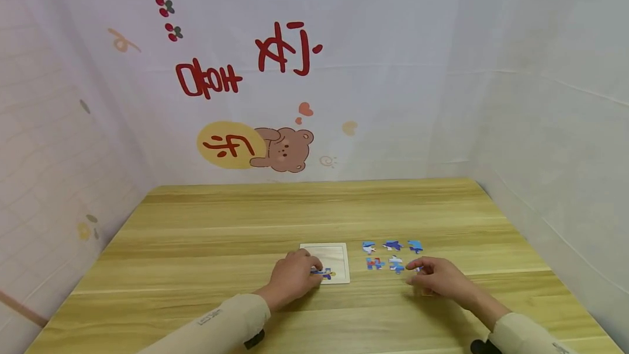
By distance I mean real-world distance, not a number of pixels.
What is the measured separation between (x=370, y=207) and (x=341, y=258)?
19.3 centimetres

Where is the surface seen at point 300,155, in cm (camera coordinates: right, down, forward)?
(-4.0, -7.0, 79.0)

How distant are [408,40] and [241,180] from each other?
616 mm

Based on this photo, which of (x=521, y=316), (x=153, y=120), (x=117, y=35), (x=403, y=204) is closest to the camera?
(x=521, y=316)

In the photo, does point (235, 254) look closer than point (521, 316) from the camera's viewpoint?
No

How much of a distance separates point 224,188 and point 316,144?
31.6 cm

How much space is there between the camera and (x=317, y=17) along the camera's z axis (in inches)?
21.37

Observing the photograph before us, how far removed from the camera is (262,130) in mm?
720

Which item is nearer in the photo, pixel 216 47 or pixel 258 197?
pixel 216 47

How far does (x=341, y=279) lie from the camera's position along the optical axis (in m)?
0.58

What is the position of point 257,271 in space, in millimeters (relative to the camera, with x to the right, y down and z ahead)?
(-122, 227, 616)

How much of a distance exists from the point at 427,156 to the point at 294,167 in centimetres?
40.1

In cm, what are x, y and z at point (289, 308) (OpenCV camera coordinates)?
(-4.5, 27.4, 53.3)

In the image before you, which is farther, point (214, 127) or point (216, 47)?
point (214, 127)

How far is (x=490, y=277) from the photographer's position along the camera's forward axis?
0.58m

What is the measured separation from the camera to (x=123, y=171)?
719mm

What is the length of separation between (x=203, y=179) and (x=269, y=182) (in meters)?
0.19

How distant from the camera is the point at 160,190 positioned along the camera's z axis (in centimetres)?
83.0

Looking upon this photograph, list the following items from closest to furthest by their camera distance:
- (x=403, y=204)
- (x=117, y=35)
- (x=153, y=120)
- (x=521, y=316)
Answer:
(x=521, y=316) → (x=117, y=35) → (x=153, y=120) → (x=403, y=204)

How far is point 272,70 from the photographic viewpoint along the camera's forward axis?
60.9 centimetres

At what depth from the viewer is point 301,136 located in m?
0.75

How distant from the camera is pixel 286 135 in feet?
2.43

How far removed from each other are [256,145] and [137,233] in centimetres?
37.5
